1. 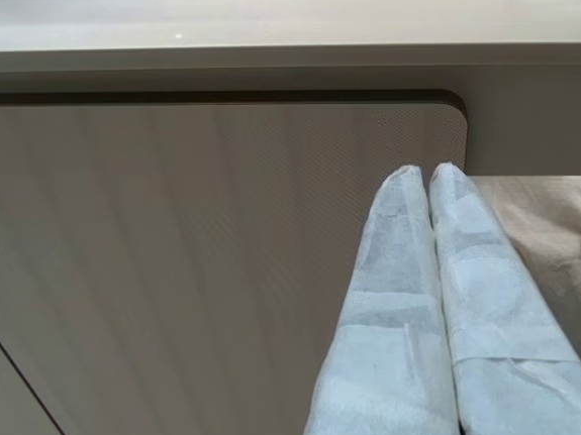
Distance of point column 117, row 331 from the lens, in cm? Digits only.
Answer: 60.0
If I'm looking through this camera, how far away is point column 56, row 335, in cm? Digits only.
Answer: 61.5
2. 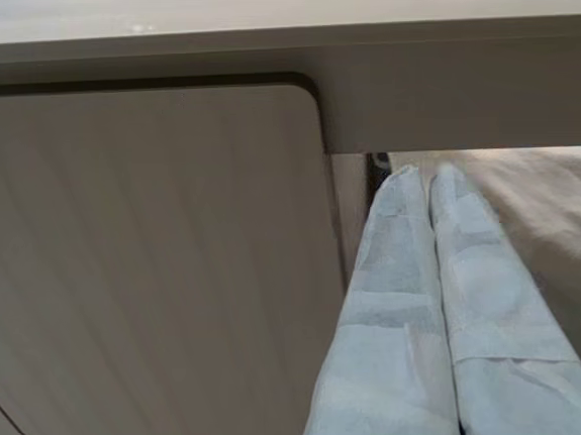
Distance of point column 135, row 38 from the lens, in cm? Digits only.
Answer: 43.2
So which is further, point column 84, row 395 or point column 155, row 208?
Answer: point column 84, row 395
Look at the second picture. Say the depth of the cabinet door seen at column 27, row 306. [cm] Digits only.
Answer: 63.8
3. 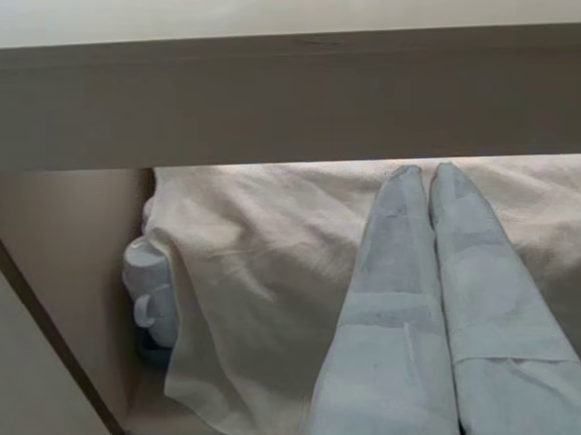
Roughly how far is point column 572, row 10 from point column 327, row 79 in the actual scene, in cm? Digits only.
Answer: 15.8
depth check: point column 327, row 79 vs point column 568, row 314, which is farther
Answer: point column 568, row 314
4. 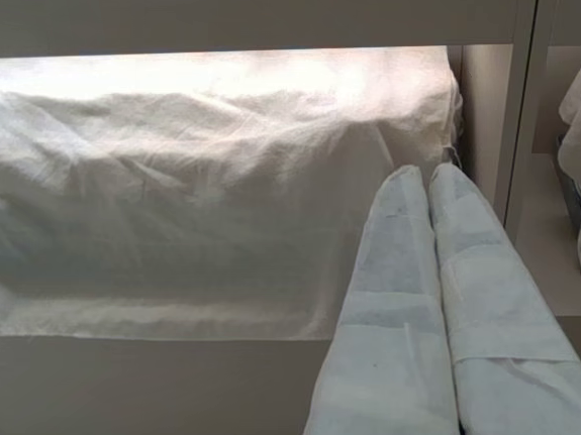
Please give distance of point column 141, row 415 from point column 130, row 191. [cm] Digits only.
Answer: 40.2
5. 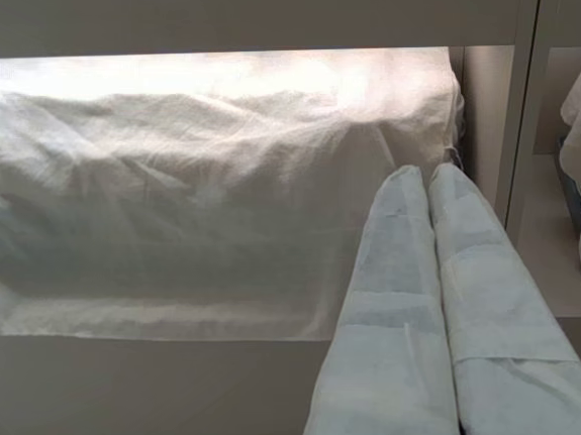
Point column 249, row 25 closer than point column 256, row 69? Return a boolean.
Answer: True
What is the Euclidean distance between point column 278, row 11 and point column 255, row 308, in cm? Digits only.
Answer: 43.7
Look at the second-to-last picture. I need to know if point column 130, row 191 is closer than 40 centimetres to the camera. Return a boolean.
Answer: False
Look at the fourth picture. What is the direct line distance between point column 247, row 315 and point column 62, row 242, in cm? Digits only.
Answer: 26.9
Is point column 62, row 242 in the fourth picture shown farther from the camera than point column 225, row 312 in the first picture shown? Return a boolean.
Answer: True
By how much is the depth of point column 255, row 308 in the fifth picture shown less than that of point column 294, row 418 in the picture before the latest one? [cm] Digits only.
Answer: 15.9
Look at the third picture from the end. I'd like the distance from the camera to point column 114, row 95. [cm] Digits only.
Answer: 46.1
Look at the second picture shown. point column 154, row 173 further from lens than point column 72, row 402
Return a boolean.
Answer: False
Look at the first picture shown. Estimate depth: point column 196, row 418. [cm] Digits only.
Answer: 68.9
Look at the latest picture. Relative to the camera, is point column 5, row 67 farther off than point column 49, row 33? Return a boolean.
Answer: True
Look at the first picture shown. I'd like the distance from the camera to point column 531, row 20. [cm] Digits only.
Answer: 38.5
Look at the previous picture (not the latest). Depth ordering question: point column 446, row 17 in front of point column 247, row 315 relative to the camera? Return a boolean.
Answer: True
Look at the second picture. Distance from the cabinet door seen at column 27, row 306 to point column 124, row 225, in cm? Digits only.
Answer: 16.3
